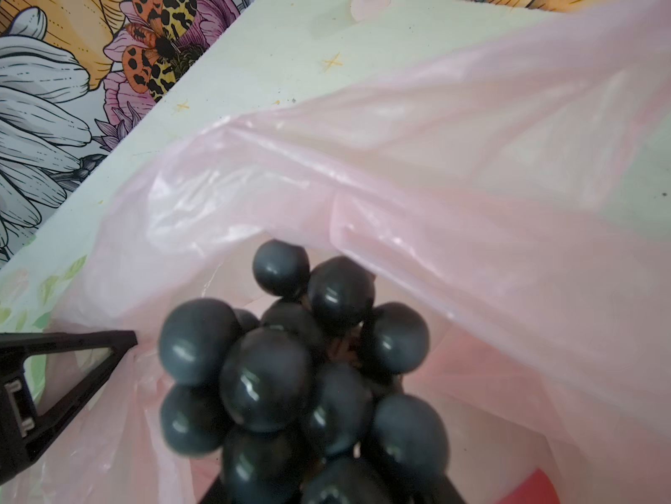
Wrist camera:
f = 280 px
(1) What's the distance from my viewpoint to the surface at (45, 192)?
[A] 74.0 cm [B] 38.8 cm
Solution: [B]
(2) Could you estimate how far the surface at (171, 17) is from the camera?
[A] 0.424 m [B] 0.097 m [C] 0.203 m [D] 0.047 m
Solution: [A]
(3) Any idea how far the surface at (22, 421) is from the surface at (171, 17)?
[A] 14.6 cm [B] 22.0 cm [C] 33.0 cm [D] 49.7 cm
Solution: [D]
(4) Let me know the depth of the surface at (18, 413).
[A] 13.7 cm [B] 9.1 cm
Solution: [A]
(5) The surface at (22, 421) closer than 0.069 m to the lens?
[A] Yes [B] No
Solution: [B]
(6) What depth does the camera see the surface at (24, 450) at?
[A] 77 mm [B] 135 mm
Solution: [B]
